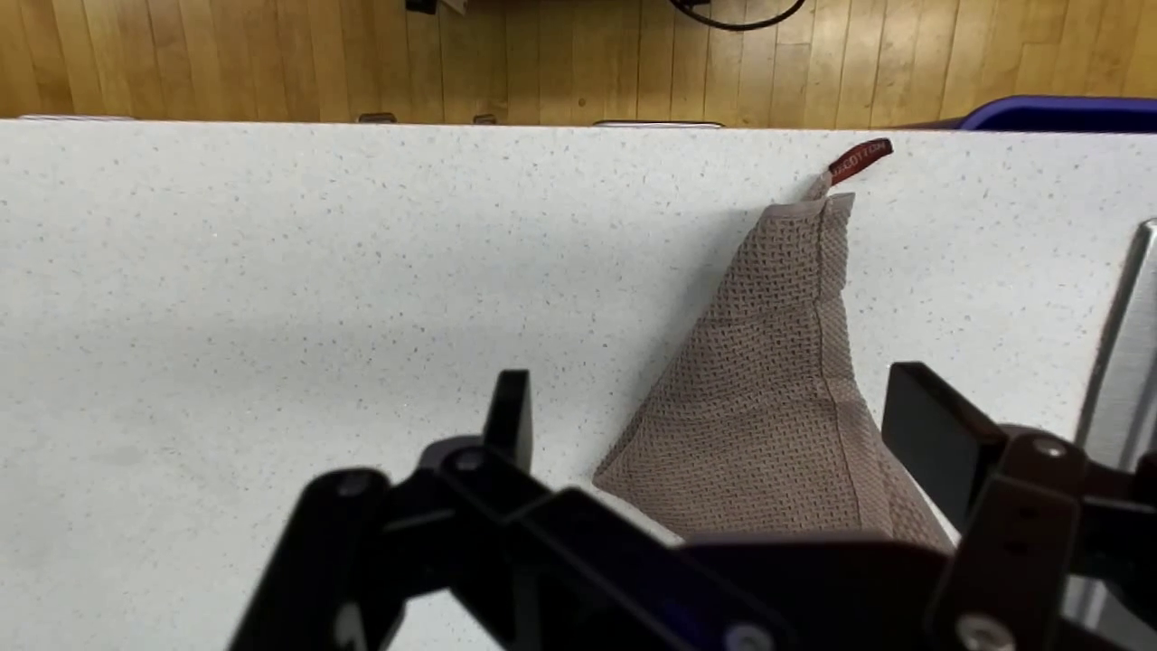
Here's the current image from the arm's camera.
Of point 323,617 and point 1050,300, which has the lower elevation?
point 1050,300
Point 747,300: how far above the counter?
around 3.9 centimeters
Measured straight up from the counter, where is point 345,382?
around 0.0 centimeters
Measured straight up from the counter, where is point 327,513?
around 29.4 centimeters
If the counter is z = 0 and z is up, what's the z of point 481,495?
around 28.9 centimeters
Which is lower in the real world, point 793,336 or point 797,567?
point 793,336
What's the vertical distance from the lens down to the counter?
around 37.7 centimeters
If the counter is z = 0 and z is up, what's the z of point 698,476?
around 2.7 centimeters
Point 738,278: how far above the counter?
around 4.2 centimeters
